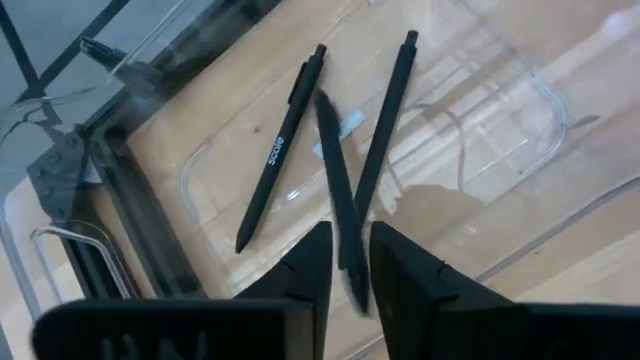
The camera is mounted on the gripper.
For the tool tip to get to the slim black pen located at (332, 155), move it four millimetres left, two millimetres up and one hundred three millimetres forward.
